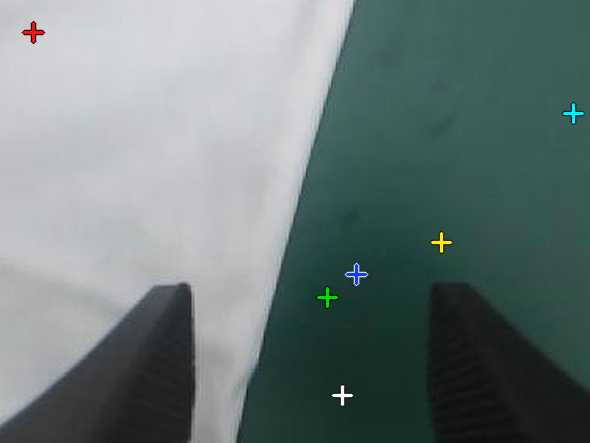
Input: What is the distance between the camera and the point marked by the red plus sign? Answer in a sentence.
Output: The range from the camera to the point marked by the red plus sign is 22 cm.
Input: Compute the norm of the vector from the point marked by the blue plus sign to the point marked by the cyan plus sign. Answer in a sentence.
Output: The distance separating the point marked by the blue plus sign and the point marked by the cyan plus sign is roughly 7 cm.
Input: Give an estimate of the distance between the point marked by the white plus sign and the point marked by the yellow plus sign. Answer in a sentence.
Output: A straight line from the point marked by the white plus sign to the point marked by the yellow plus sign would be 5 cm long.
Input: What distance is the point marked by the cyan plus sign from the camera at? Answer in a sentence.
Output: The point marked by the cyan plus sign is at a depth of 20 cm.
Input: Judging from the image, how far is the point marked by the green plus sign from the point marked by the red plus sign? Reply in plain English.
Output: Straight-line distance, the point marked by the green plus sign to the point marked by the red plus sign: 11 cm.
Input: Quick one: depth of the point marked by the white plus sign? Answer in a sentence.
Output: The camera depth at the point marked by the white plus sign is 21 cm.
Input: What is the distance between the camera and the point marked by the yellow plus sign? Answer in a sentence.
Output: The point marked by the yellow plus sign sits 21 cm from the camera.
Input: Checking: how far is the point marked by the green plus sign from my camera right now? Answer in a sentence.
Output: The photo places the point marked by the green plus sign at a depth of 21 cm.
